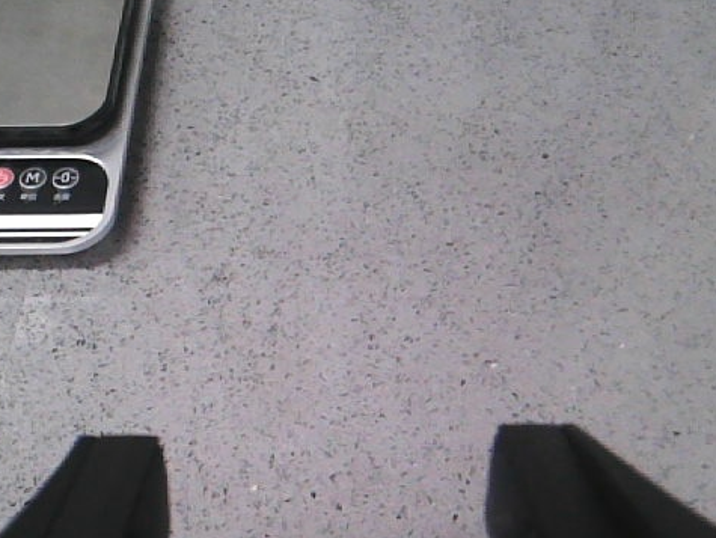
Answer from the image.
Input: Depth reading at the point at (244, 535)?
Output: 26.5 cm
Input: dist the point at (653, 143) to the point at (61, 380)?
Output: 30.0 cm
Input: Which is closer to where the photo was taken from, the point at (125, 287) or the point at (653, 143)?
Output: the point at (125, 287)
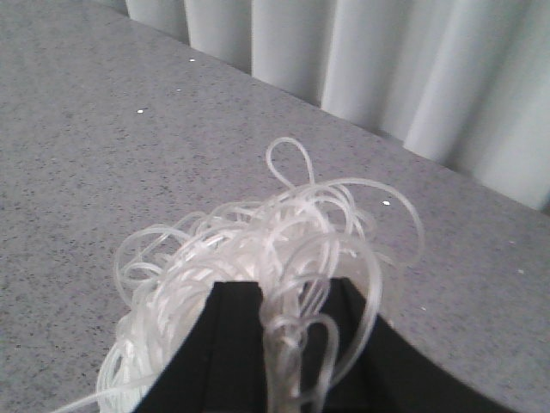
Input: Depth reading at the point at (449, 375)?
Output: 7.5 cm
Input: dist the point at (262, 335) to the point at (94, 329)?
Output: 33.8 cm
Input: Which is closer to where the photo was taken from, the point at (159, 133) or the point at (94, 329)?
Output: the point at (94, 329)
